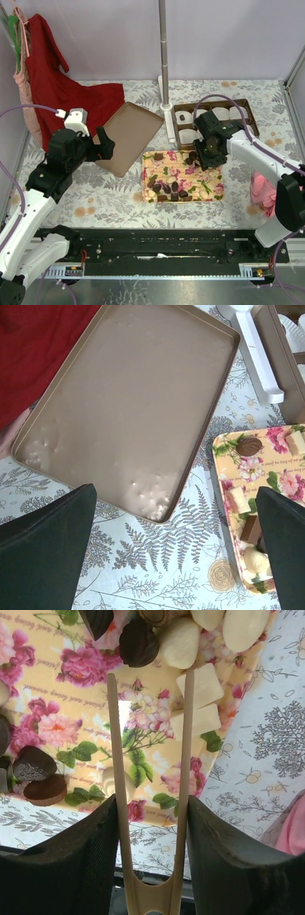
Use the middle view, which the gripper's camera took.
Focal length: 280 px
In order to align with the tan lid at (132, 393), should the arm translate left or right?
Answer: left
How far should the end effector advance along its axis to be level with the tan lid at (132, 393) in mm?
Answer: 231
